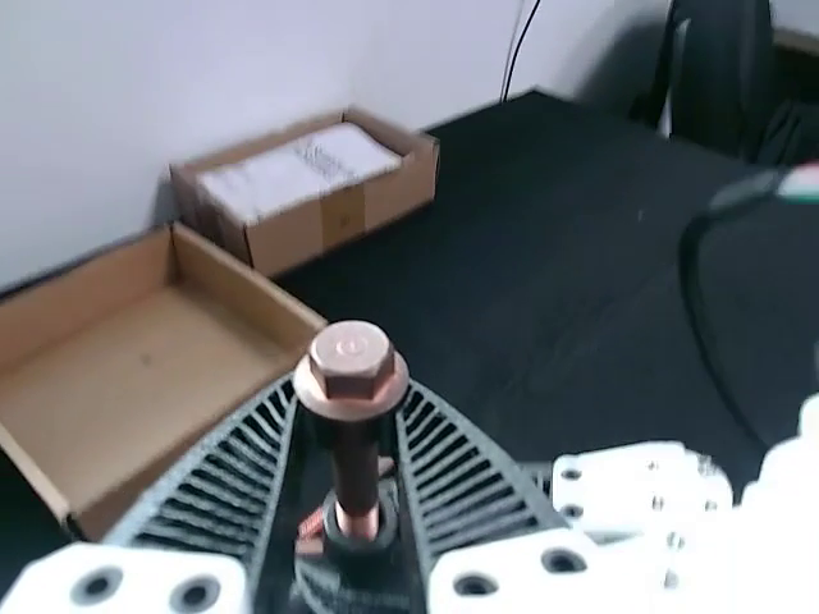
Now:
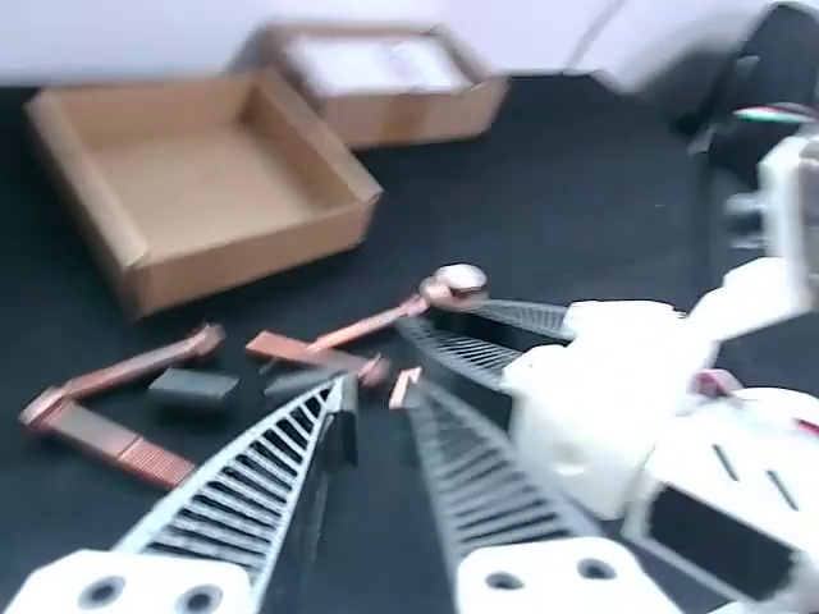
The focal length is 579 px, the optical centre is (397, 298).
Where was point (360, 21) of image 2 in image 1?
[270, 130]
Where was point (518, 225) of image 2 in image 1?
[500, 287]
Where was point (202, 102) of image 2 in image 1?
[121, 279]
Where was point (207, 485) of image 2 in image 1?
on the gripper
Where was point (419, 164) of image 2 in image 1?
[374, 256]
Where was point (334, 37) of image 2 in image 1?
[248, 157]
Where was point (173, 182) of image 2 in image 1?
[104, 384]
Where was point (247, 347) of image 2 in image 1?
hidden
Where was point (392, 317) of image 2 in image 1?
hidden
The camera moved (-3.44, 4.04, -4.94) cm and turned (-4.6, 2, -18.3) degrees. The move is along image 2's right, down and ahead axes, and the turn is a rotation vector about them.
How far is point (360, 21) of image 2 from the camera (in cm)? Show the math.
Same point in image 1: (270, 130)
Lens distortion: small
With the camera's turn undone = (270, 130) rotated by (4.6, -2, 18.3) degrees = (314, 41)
Parallax in x = 314 - 360 = -46 px
Pixels from centre = 314 - 397 = -83 px
Depth = (focal length * move right - pixels from centre * move ahead) / parallax = (579 * (-3.44) - (-83) * (-4.94)) / (-46) = (-1991.76 - 410.02) / (-46) = -2401.78 / (-46) = 52.2 cm
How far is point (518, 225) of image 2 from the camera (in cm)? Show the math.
Same point in image 1: (500, 287)
Lens distortion: small
With the camera's turn undone = (500, 287) rotated by (4.6, -2, 18.3) degrees = (485, 271)
Parallax in y = 271 - 225 = 46 px
Pixels from centre = 271 - 298 = -27 px
Depth = (focal length * move down - pixels from centre * move ahead) / parallax = (579 * 4.04 - (-27) * (-4.94)) / 46 = (2339.16 - 133.38) / 46 = 2205.78 / 46 = 48.0 cm
